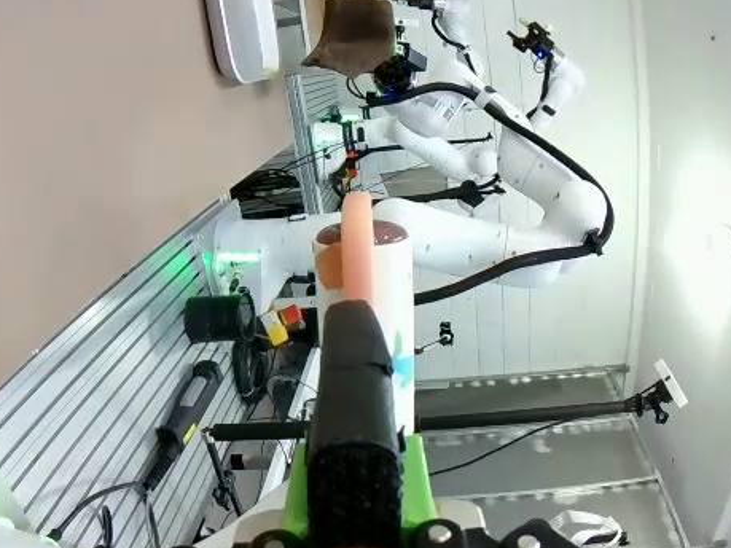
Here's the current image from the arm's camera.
Let me know the depth of the black sleeve at (354,391).
(a) 52 centimetres
(b) 26 centimetres
(c) 102 centimetres
(d) 13 centimetres
d
Report the depth value at pixel (233,37).
(a) 83 centimetres
(b) 18 centimetres
(c) 50 centimetres
(d) 30 centimetres
a
What's the additional depth of pixel (459,470) compared with pixel (518,129)?
(a) 262 centimetres
(b) 148 centimetres
(c) 466 centimetres
(d) 829 centimetres
a
Pixel (499,58) — depth?
(a) 536 centimetres
(b) 270 centimetres
(c) 380 centimetres
(d) 755 centimetres
c
How far into the scene is pixel (591,37), counting from the camera?
(a) 165 centimetres
(b) 360 centimetres
b
What's the distance to pixel (484,338) from the camera position?
(a) 455 centimetres
(b) 638 centimetres
a
Checking: how far is pixel (102,480) from my camera right now?
(a) 90 centimetres
(b) 63 centimetres
b
